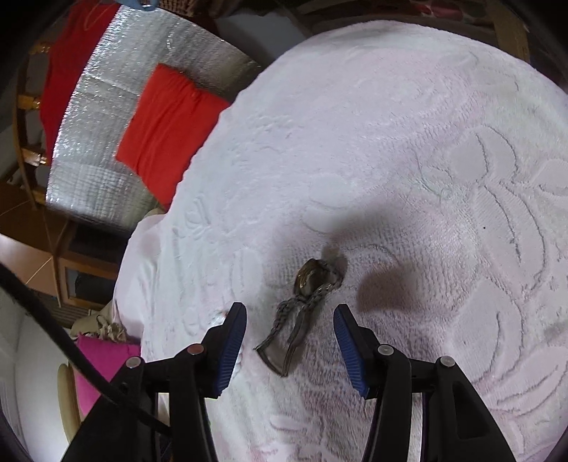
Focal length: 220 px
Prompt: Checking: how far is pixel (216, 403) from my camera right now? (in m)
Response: Pixel (216, 403) appears at a camera distance of 0.187 m.

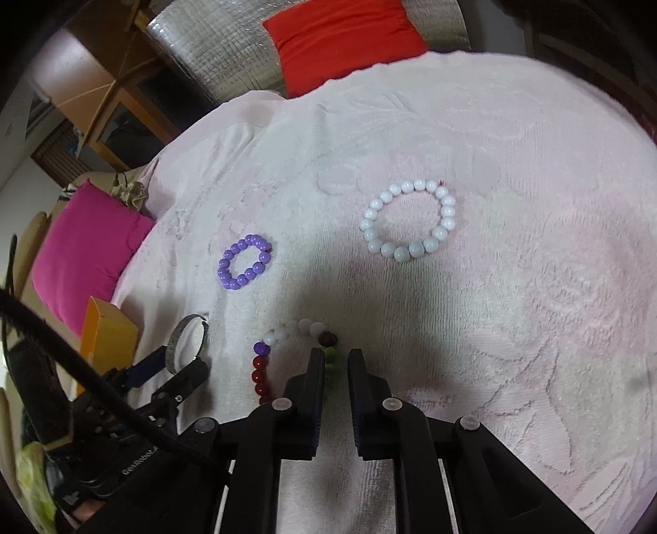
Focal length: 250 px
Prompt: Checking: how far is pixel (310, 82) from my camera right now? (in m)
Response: Pixel (310, 82) appears at a camera distance of 0.489 m.

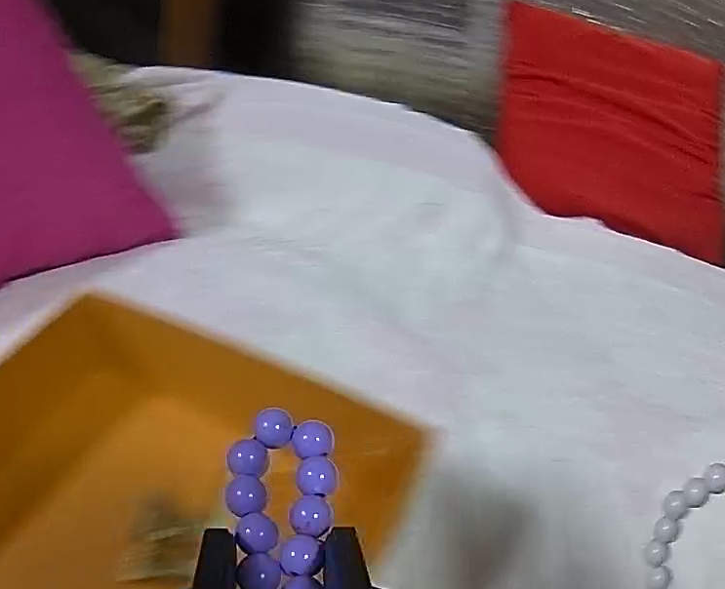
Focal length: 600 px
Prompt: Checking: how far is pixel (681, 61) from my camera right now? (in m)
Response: Pixel (681, 61) appears at a camera distance of 0.882 m.

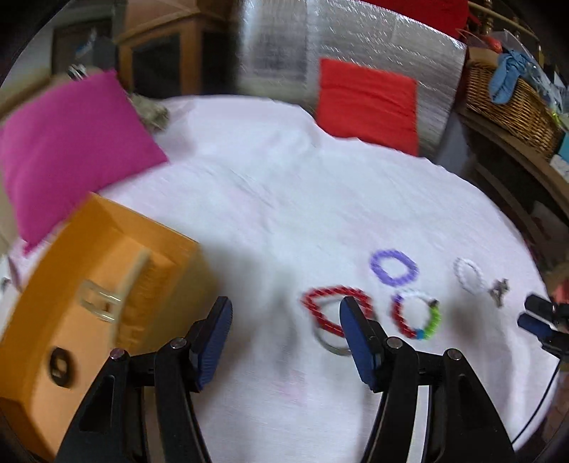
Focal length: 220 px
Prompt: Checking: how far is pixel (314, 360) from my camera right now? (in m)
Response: Pixel (314, 360) appears at a camera distance of 0.166 m.

